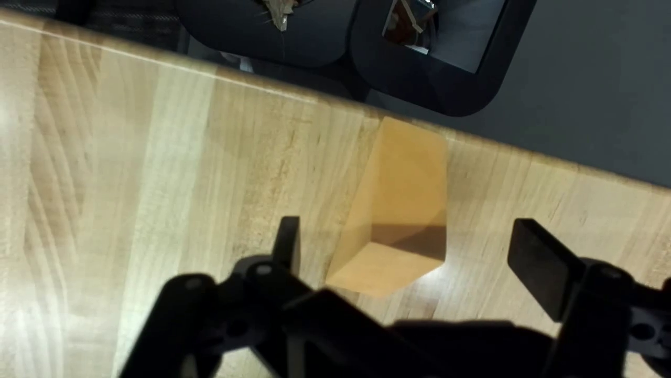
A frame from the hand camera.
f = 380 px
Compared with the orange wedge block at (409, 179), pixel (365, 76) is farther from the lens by 0.447 meters.
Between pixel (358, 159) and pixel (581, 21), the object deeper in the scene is pixel (581, 21).
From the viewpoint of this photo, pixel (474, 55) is 0.705 meters away.
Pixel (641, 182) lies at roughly 0.232 meters from the camera.
